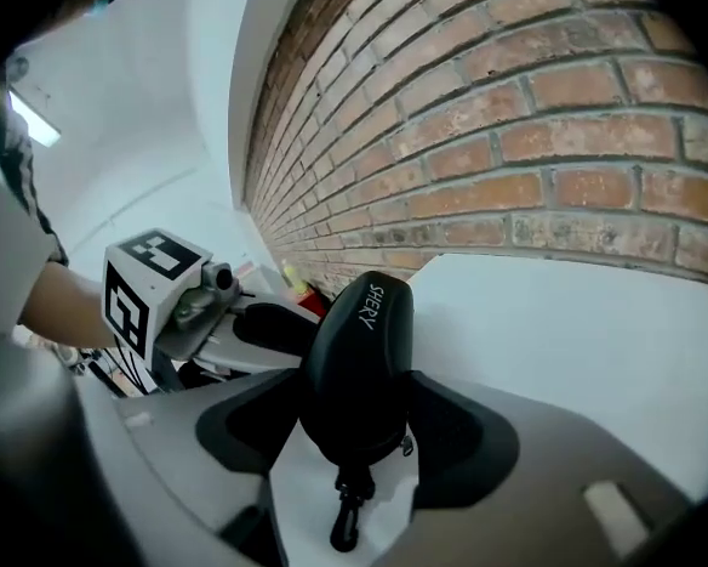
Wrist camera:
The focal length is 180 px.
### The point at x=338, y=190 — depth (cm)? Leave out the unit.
48.2

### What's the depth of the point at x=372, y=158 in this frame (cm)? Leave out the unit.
34.0

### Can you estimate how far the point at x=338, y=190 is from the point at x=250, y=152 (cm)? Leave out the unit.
90.5

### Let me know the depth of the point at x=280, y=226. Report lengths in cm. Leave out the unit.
112.4

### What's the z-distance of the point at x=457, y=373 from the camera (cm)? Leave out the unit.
13.7

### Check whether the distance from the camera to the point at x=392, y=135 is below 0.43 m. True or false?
true

